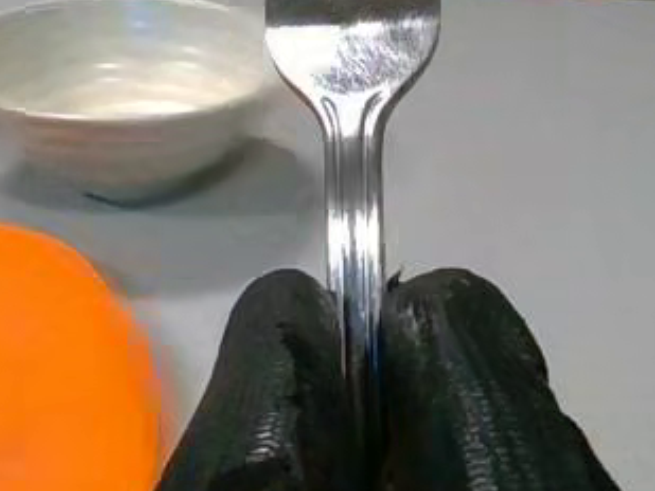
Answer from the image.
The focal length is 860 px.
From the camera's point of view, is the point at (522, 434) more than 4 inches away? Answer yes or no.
No

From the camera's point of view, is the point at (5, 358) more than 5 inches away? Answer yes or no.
Yes

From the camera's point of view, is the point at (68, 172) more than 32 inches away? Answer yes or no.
No

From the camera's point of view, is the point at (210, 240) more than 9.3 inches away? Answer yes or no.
Yes

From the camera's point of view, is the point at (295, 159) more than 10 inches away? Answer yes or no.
Yes

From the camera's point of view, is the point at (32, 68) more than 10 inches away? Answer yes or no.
Yes

